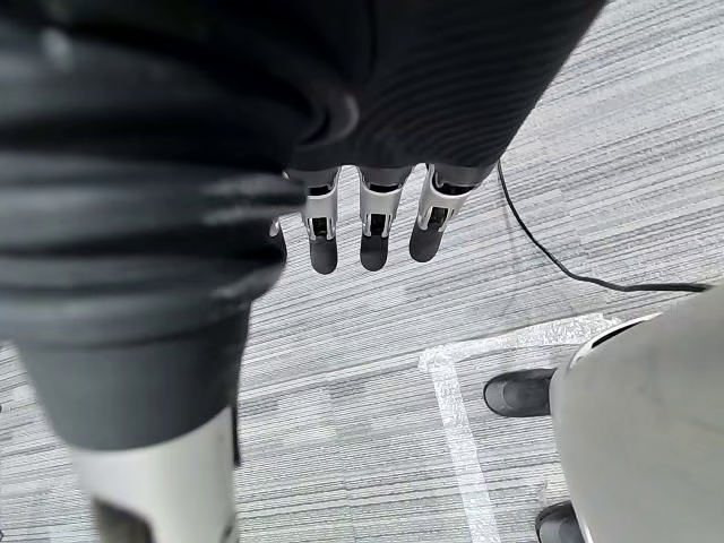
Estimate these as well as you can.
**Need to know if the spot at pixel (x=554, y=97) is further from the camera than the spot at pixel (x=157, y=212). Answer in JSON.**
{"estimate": true}

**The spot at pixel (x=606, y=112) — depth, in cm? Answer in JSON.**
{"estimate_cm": 54.5}

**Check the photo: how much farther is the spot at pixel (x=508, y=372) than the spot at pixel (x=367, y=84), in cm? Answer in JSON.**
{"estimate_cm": 48.1}

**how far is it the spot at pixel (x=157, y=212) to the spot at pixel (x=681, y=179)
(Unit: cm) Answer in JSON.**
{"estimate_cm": 71.1}

